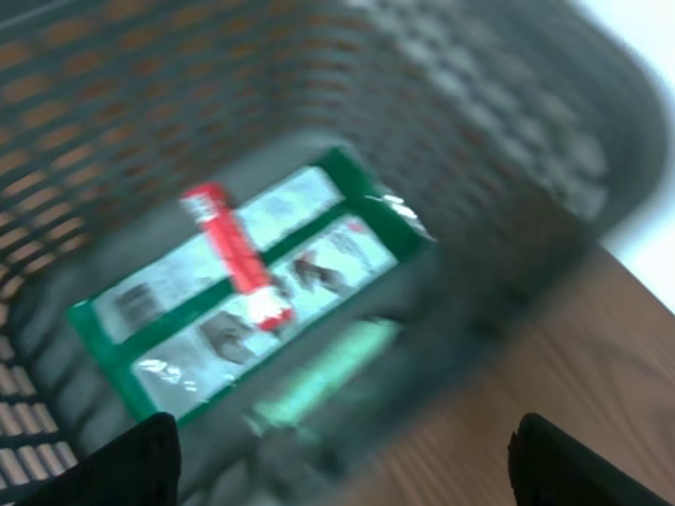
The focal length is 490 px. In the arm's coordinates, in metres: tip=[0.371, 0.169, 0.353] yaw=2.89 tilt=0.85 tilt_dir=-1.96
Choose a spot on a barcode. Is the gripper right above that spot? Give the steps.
Barcode: pixel (139, 308)
Spot straight below the gripper: (279, 457)
Gap right in the picture: about -0.126 m
Gap up in the picture: about 0.119 m
Picture right, in the arm's axes = (cos(yaw), sin(yaw)) = (cos(2.89), sin(2.89)) = (-0.969, 0.249)
Picture up, in the arm's axes = (-sin(yaw), cos(yaw)) = (-0.249, -0.969)
Move = gap right * picture right + gap up * picture up = -0.126 * (-0.969, 0.249) + 0.119 * (-0.249, -0.969) = (0.092, -0.147) m
New position = tip + move = (0.371, 0.169) + (0.092, -0.147) = (0.463, 0.022) m
Distance to move = sqrt(0.092^2 + (-0.147)^2) = 0.173 m
Lined up (within 0.02 m)? 0.173 >= 0.02, so no
